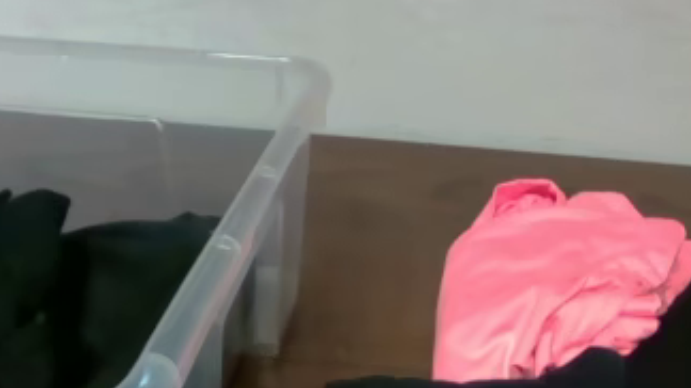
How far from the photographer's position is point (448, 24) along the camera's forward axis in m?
0.582

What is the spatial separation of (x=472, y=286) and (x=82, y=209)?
0.769 feet

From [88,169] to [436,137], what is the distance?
1.041ft

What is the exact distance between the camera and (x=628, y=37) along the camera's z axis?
56.4 centimetres

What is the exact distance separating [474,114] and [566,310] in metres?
0.322

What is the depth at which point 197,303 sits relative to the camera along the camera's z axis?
186mm

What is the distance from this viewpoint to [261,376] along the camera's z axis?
353mm

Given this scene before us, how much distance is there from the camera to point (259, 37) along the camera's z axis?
0.611 metres

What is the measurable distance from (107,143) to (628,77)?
0.418 metres

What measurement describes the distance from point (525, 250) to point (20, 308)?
25.0 cm

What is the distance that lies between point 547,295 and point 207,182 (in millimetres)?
201

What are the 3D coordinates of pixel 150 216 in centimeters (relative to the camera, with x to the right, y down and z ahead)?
(-11.4, 1.4, 41.6)

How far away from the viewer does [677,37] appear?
0.558 m

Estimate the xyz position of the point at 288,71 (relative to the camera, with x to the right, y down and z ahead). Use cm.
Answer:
(-2.9, -6.4, 37.3)

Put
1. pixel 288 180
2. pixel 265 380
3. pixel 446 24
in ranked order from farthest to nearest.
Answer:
pixel 446 24, pixel 265 380, pixel 288 180

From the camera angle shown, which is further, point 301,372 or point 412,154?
point 412,154

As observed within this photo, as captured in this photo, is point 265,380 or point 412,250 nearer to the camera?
point 265,380

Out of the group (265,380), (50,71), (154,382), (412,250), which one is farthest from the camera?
(412,250)

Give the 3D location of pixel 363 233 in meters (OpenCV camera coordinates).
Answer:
(0.013, 0.028, 0.481)

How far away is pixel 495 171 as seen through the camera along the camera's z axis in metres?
0.573

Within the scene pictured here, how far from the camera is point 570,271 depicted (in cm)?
34.3

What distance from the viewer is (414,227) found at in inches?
19.21
